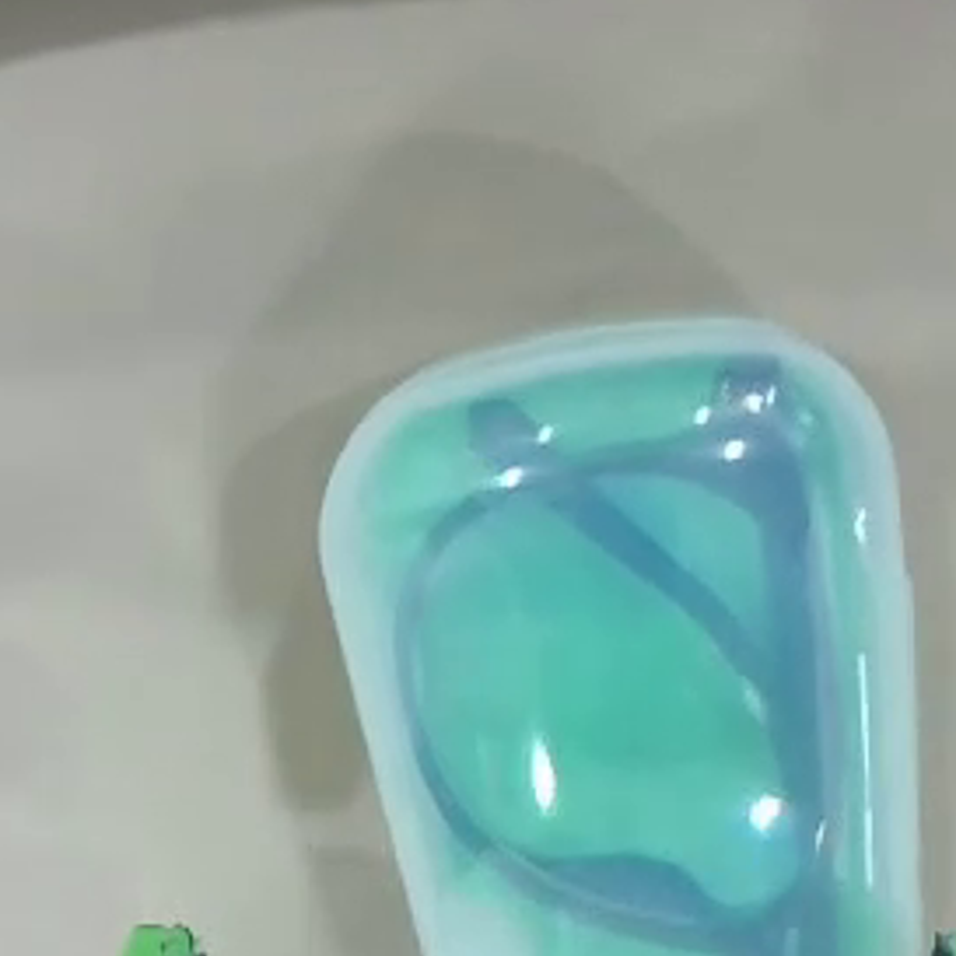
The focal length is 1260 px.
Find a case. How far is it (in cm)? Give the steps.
Location: (628, 828)
Edges: (406, 897), (918, 835)
Span in the image = √((918 - 406)² + (897 - 835)²) = 516 px
Physical span ≈ 6.8 cm
Depth = focal length · physical span / span in the image = 1260 · 6.8 / 516 = 16.6 cm
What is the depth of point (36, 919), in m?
0.170
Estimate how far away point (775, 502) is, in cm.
14.4
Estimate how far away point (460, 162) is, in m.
0.132
